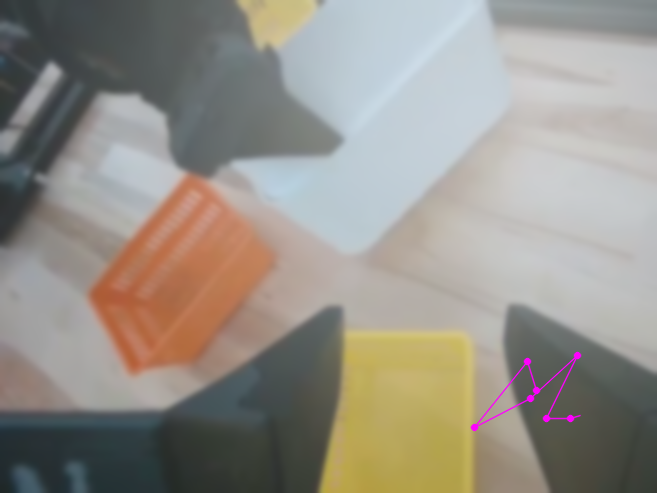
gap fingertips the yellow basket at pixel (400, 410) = 23.1 cm
